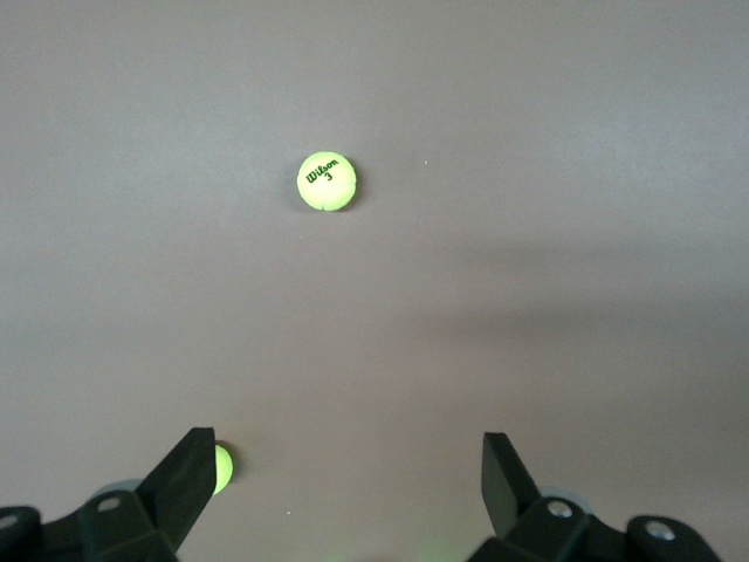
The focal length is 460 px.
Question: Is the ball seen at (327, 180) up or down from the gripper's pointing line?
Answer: Up

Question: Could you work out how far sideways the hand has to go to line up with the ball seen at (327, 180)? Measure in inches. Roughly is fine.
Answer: Left 2 in

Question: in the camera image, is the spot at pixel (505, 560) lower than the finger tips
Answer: Yes

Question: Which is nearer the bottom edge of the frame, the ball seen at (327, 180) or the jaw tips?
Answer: The jaw tips

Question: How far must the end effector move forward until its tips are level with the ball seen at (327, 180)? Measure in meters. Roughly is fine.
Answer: 0.36 m

